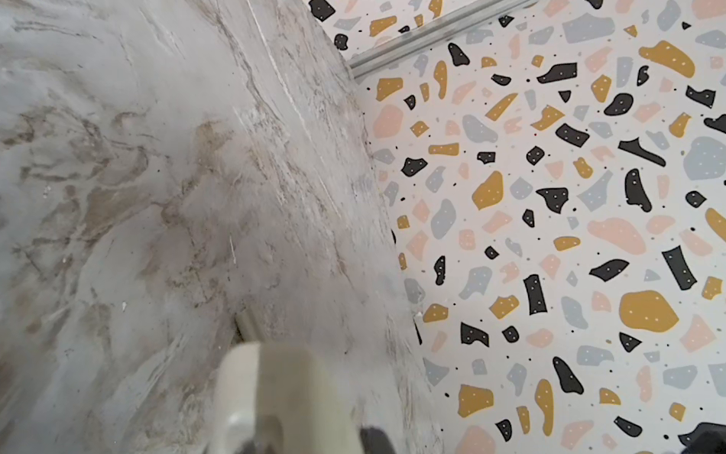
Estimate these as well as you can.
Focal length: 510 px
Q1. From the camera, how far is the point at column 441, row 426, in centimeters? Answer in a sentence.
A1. The point at column 441, row 426 appears at a camera distance of 74.3 centimeters.

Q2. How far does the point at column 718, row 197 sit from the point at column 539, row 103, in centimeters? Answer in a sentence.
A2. A string stretched from the point at column 539, row 103 to the point at column 718, row 197 would measure 25.8 centimeters.

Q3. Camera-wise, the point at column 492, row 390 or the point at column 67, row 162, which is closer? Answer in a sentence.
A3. Between the point at column 492, row 390 and the point at column 67, row 162, the one more in the foreground is the point at column 67, row 162.

